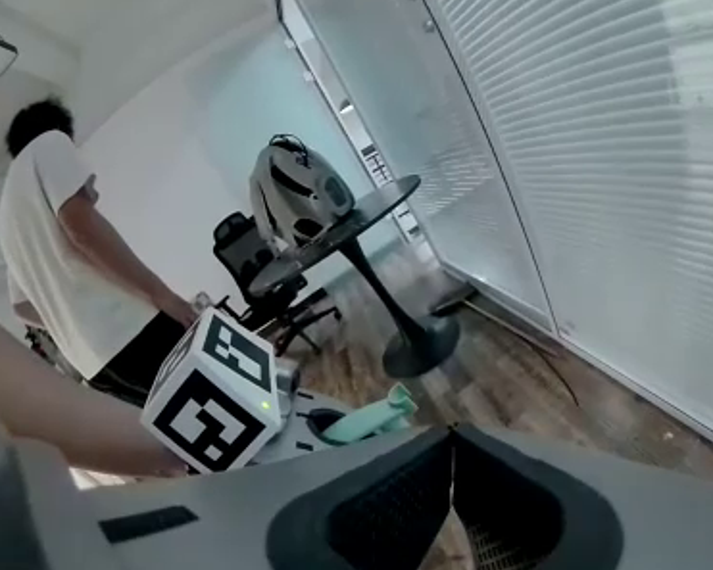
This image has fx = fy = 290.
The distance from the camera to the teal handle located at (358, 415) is 23.8 centimetres.
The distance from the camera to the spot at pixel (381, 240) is 290.5 centimetres.
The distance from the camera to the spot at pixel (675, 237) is 29.0 centimetres.
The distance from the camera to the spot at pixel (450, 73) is 62.3 centimetres.
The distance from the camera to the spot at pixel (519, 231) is 74.9 centimetres.
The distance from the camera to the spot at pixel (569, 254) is 60.9 centimetres.
